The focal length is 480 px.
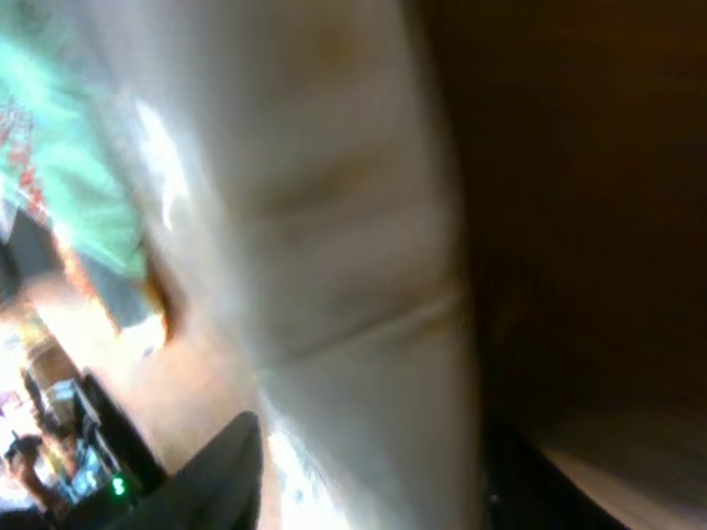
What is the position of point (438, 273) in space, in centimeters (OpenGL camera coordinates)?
(1.6, -0.1, -8.8)

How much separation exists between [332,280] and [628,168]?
58 mm

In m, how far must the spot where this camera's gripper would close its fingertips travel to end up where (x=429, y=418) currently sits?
0.014

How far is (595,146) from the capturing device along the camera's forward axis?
0.064 meters

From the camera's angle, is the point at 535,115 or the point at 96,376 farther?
the point at 96,376

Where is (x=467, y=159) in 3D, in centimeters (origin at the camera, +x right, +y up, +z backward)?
(1.9, 1.8, -7.9)

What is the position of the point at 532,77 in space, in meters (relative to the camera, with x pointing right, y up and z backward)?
(0.025, 0.027, -0.067)

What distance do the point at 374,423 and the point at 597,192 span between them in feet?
0.210

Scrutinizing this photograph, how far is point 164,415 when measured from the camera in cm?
35.5

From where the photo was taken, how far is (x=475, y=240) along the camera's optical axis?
0.084 metres

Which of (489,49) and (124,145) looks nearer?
(489,49)

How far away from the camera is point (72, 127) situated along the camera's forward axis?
0.167 m

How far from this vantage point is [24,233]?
0.477m

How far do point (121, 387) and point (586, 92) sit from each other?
1.596 ft

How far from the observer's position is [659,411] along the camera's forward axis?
7.1 centimetres

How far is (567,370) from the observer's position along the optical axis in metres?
0.080

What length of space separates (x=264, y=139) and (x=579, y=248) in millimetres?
63

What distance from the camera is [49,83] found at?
15.7 cm

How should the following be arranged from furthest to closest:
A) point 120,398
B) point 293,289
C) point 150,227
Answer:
point 120,398
point 150,227
point 293,289

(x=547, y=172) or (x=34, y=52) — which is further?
(x=34, y=52)

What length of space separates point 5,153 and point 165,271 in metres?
0.076

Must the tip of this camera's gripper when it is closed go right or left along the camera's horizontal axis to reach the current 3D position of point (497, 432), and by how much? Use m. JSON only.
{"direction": "right", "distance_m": 0.023}

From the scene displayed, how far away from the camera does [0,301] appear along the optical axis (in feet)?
1.605

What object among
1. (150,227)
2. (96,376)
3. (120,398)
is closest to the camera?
(150,227)

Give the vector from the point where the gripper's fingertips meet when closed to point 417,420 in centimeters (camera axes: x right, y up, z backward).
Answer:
(1.2, 0.3, -0.1)

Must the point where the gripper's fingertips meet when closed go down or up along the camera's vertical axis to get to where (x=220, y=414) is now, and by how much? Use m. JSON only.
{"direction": "down", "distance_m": 0.042}

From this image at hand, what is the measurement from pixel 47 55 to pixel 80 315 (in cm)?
38.6
